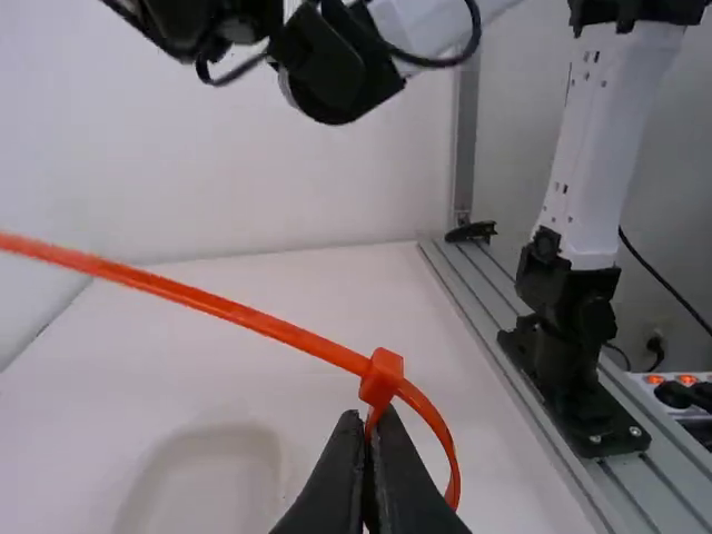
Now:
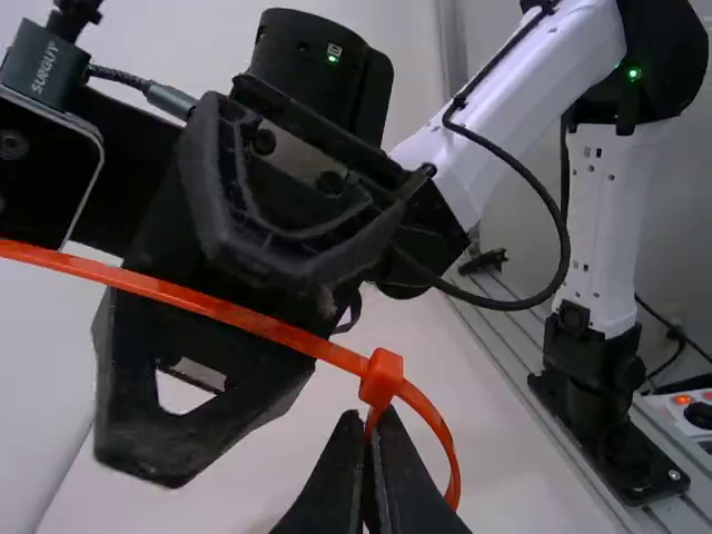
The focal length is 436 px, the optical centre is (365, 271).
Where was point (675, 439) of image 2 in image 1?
[641, 404]
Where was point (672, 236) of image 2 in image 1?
[667, 241]
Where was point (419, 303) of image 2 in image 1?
[400, 264]
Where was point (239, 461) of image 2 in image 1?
[182, 379]
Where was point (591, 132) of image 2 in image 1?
[593, 34]
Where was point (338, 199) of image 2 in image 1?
moved
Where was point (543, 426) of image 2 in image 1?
[506, 383]
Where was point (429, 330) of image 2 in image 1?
[406, 288]
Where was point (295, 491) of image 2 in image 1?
[234, 412]
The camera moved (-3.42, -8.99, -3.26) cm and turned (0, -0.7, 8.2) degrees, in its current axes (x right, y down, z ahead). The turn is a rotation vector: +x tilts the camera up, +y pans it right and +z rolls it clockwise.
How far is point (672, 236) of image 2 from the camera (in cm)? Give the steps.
Same point in image 1: (667, 241)
Lens distortion: small
Corrected for the turn = (667, 241) rotated by (0, 0.7, -8.2) degrees = (667, 197)
Parallax in y = 197 − 236 = -39 px
Pixels from centre = 197 − 271 = -74 px
Depth = (focal length × move down − pixels from centre × move ahead) / parallax = (436 × (-8.99) − (-74) × (-3.26)) / (-39) = (-3919.64 − 241.24) / (-39) = -4160.88 / (-39) = 106.7 cm
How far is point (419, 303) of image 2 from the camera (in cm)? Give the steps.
Same point in image 1: (400, 264)
Lens distortion: small
Corrected for the turn = (400, 264) rotated by (0, 0.7, -8.2) degrees = (404, 259)
Parallax in y = 259 − 303 = -44 px
Pixels from centre = 259 − 271 = -12 px
Depth = (focal length × move down − pixels from centre × move ahead) / parallax = (436 × (-8.99) − (-12) × (-3.26)) / (-44) = (-3919.64 − 39.12) / (-44) = -3958.76 / (-44) = 90.0 cm
